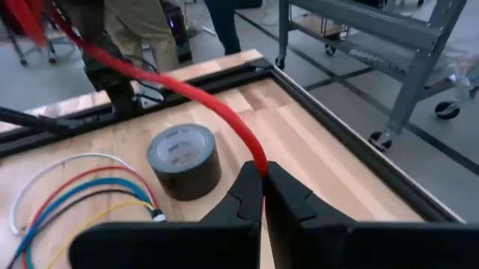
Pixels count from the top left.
the grey tape roll - width = 96 mm.
camera depth of the grey tape roll = 406 mm.
